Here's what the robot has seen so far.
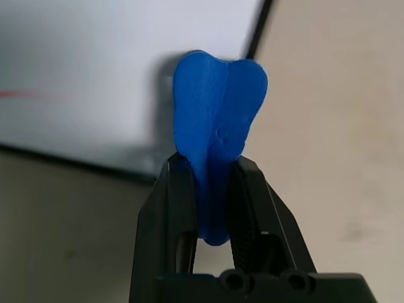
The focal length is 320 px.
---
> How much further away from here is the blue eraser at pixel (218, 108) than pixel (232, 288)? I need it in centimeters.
4.4 cm
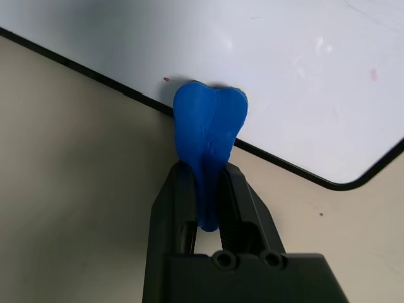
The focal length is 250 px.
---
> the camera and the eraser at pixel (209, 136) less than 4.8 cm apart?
nope
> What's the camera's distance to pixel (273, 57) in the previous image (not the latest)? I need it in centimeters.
13.8 cm
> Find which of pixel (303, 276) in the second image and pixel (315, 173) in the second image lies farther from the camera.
pixel (315, 173) in the second image
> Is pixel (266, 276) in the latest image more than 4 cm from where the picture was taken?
yep
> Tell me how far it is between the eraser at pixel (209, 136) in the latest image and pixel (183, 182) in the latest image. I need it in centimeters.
2.6 cm
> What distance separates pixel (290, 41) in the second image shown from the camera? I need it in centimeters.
11.1 cm
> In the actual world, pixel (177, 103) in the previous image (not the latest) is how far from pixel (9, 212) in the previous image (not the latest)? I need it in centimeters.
10.4 cm
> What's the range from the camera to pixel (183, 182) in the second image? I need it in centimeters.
10.2 cm
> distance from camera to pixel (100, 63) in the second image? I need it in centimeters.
13.1 cm
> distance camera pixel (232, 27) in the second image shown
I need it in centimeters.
11.3 cm
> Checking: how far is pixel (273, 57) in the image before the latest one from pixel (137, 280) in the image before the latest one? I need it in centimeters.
10.5 cm
